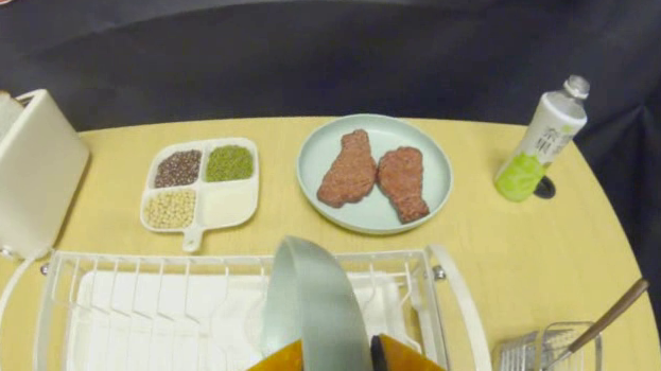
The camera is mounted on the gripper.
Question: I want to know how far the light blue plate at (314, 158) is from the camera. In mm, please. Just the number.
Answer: 480

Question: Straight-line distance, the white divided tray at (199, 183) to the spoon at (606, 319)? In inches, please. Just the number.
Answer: 19.7

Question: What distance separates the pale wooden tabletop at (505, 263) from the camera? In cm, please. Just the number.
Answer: 40.3

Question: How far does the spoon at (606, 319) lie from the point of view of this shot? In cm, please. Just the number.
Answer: 22.2

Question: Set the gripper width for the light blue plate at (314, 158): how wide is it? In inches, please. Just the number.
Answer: 8.5

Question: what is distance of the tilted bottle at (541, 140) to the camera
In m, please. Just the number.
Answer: 0.359

